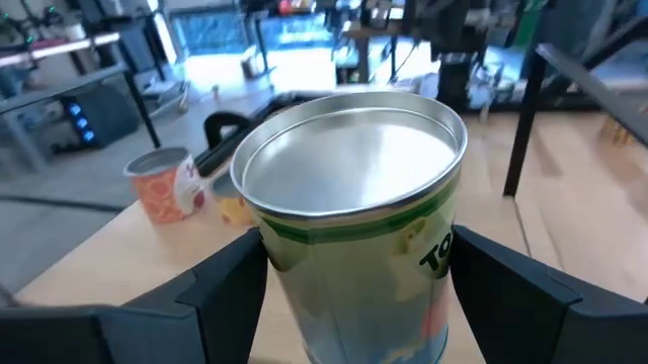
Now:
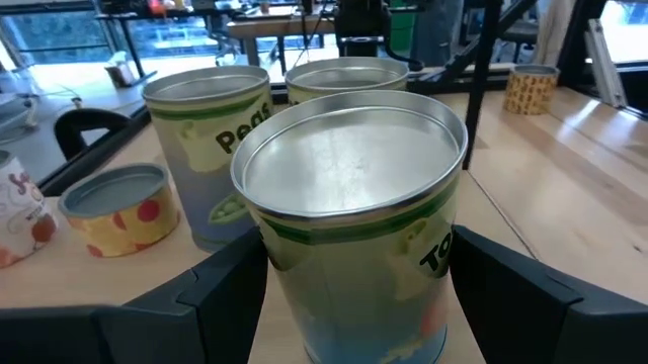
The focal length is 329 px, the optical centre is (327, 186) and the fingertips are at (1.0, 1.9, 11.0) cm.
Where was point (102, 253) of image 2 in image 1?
[230, 221]
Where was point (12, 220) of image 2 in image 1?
[185, 193]
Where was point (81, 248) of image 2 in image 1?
[219, 215]
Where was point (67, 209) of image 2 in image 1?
[214, 190]
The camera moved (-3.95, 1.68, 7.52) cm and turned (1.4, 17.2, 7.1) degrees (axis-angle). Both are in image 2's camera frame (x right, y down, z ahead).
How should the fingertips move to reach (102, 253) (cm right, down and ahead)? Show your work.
In image 1: (230, 221)
Lens distortion: small, but the shift is too small to rely on once the turn is undone
Depth ≈ 20.4 cm
Right of the camera ≈ -14.1 cm
Down from the camera ≈ 4.2 cm
From the fingertips = (right, down, depth) - fingertips = (-14.1, 4.2, 20.4) - (1.0, 1.9, 11.0) = (-15.1, 2.3, 9.4) cm
Between the fingers? no
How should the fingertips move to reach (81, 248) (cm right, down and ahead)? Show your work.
In image 1: (219, 215)
Lens distortion: small, but the shift is too small to rely on once the turn is undone
Depth ≈ 21.5 cm
Right of the camera ≈ -16.3 cm
Down from the camera ≈ 4.1 cm
From the fingertips = (right, down, depth) - fingertips = (-16.3, 4.1, 21.5) - (1.0, 1.9, 11.0) = (-17.3, 2.2, 10.5) cm
Between the fingers? no
